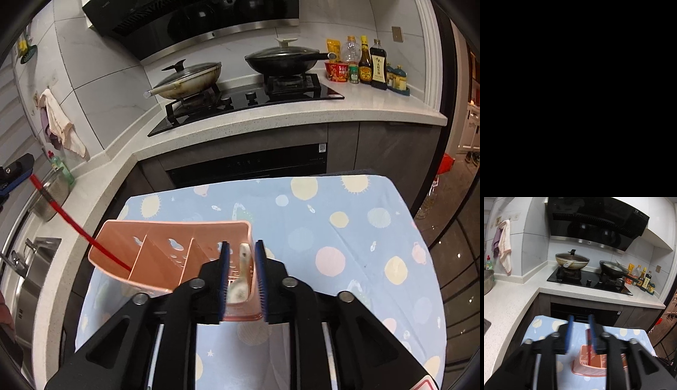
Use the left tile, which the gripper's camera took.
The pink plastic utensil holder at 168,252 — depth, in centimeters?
21.0 cm
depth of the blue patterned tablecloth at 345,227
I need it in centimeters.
26.9 cm
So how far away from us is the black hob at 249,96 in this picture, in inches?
23.1 in
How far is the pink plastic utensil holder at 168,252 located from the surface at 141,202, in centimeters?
27.2 cm
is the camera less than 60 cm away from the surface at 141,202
yes
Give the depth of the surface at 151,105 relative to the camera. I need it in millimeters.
910 mm
